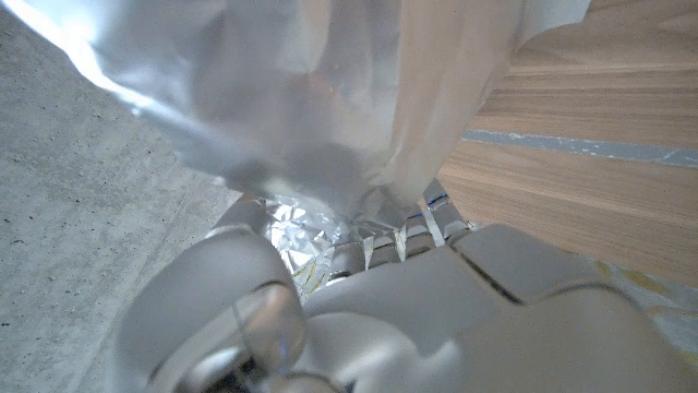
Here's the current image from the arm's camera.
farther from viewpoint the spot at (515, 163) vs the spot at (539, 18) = The spot at (515, 163).
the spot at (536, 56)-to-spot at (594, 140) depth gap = 35mm.
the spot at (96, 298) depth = 585mm.
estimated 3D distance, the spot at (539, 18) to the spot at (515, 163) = 153mm.
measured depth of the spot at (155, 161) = 620mm.
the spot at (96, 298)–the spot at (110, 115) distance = 401mm.
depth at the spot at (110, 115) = 541mm.
